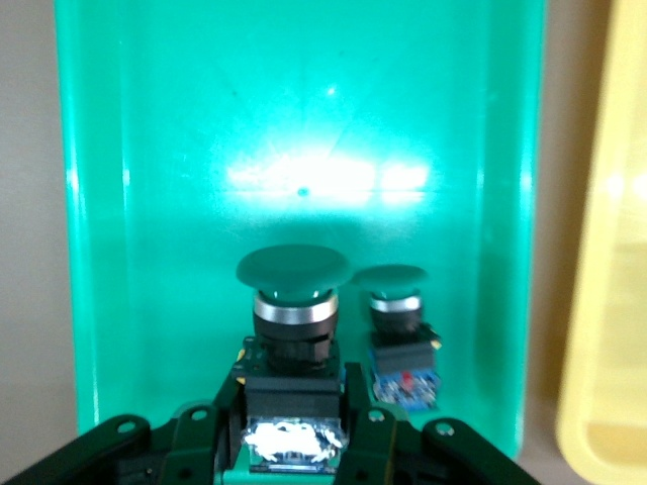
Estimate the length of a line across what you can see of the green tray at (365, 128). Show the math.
Real size: about 24.8 cm
Edge pixels: (69, 227), (531, 227)
Apparent size = 531 - 69 = 462 px
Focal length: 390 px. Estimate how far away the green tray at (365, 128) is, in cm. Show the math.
Depth = focal length * real size / apparent size = 390 * 24.8 / 462 = 20.9 cm
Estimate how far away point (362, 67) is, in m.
0.225
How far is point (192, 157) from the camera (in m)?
0.229
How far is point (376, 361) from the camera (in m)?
0.216
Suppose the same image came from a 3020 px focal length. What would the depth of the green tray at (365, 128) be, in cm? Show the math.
Depth = focal length * real size / apparent size = 3020 * 24.8 / 462 = 162.1 cm
